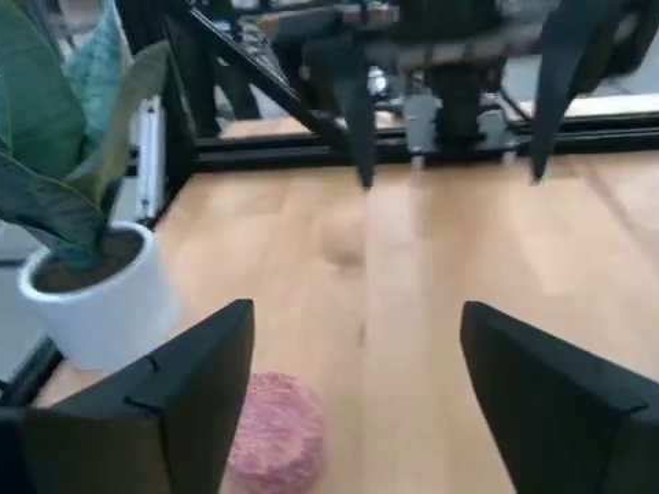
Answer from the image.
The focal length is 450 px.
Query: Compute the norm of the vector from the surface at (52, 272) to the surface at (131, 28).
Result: 305 millimeters.
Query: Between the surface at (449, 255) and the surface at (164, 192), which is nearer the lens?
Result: The surface at (449, 255).
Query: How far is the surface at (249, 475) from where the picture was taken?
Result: 221 millimeters.
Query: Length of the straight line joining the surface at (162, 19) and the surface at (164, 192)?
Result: 195 millimeters.
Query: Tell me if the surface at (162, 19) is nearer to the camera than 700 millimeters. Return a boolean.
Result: True
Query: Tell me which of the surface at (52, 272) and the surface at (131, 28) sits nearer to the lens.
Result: The surface at (52, 272).
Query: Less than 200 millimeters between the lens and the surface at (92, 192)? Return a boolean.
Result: False
